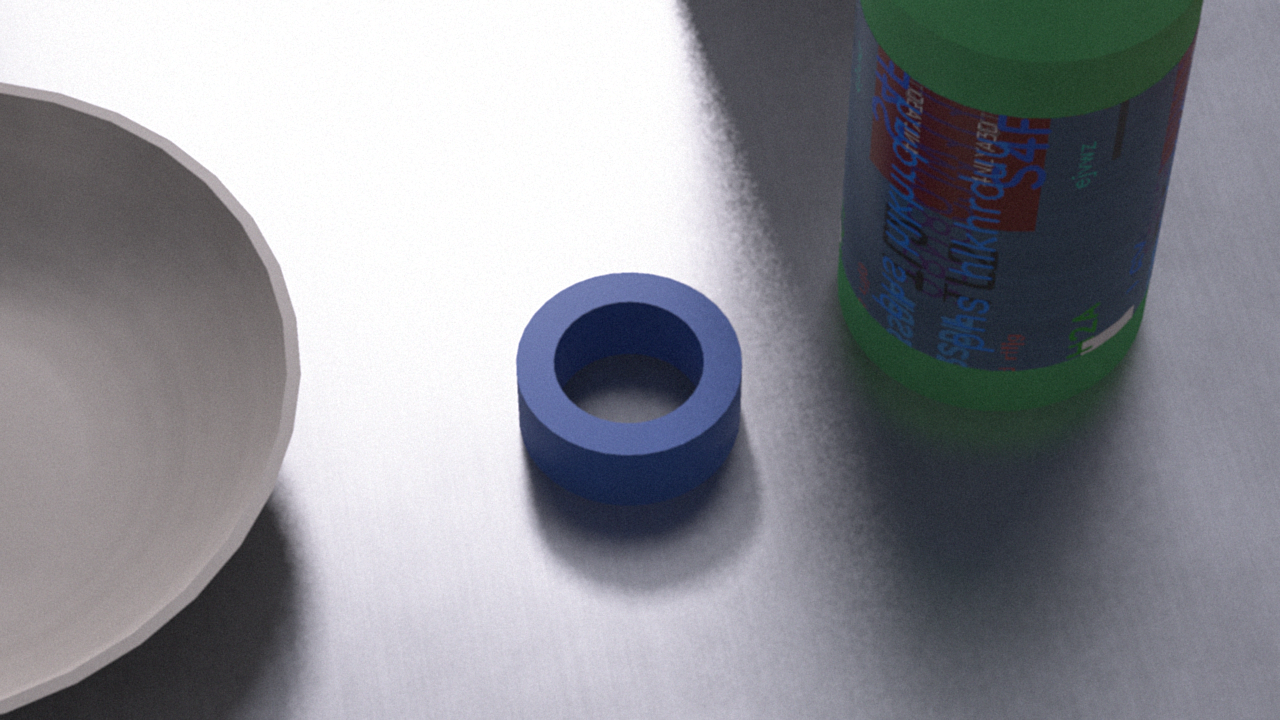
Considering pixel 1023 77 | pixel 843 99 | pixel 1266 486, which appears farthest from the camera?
pixel 843 99

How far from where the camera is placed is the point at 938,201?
27.32 inches

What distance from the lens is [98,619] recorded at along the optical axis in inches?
27.54

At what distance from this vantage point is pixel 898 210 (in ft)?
2.314

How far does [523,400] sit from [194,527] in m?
0.074

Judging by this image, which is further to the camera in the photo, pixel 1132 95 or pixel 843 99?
pixel 843 99

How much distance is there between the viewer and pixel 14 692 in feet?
2.219

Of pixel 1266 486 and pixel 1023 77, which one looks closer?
pixel 1023 77

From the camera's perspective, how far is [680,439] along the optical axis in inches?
28.25

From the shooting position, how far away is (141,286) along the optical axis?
29.54 inches

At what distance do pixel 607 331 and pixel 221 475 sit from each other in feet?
0.299

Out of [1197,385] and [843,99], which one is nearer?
[1197,385]

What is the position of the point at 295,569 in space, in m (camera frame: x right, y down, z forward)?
(-0.072, 0.044, 0.722)

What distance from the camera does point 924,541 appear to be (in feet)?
2.379

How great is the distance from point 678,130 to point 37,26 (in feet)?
0.507

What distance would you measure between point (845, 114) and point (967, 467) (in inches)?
3.99

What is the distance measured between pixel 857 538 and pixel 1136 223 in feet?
0.290

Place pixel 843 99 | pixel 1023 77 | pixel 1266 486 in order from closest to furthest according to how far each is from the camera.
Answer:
pixel 1023 77, pixel 1266 486, pixel 843 99

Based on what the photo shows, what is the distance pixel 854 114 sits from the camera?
0.708 m

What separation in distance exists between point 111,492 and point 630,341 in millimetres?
117

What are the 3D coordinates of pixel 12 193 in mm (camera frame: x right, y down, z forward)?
(-139, -37, 761)

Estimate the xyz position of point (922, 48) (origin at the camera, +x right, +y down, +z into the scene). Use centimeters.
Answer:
(5.4, -6.0, 66.3)

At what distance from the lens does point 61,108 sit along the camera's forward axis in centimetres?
75.4
